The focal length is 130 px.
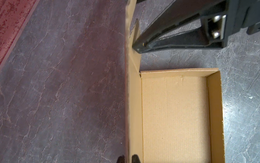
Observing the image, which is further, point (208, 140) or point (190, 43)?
point (208, 140)

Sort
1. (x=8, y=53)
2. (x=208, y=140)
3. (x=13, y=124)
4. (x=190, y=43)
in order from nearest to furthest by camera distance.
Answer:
1. (x=190, y=43)
2. (x=208, y=140)
3. (x=13, y=124)
4. (x=8, y=53)

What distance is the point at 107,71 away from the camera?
0.29 meters

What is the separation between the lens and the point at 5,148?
0.979 ft

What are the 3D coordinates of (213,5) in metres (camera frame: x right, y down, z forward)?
(0.048, -0.040, 0.076)

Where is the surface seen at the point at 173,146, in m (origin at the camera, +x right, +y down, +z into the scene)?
(0.086, 0.121, 0.246)

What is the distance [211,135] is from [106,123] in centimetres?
21.4

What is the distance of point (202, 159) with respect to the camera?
238mm

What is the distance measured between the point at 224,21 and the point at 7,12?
430 millimetres

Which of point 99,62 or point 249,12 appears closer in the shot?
point 249,12

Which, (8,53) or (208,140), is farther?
(8,53)

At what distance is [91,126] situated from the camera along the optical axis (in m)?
0.28

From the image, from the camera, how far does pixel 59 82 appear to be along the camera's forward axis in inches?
11.81

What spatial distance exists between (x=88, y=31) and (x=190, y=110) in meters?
0.28

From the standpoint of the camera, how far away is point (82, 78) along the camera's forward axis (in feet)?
0.97

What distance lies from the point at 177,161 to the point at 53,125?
285 millimetres

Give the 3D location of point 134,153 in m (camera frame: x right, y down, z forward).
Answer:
(0.003, 0.051, 0.092)

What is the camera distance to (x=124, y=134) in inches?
10.75

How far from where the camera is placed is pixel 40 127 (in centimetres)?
29.4

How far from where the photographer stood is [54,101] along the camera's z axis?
0.30 m

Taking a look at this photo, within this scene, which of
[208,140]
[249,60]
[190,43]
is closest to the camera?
[190,43]

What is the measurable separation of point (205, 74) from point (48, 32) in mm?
367

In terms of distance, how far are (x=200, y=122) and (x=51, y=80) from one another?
340mm
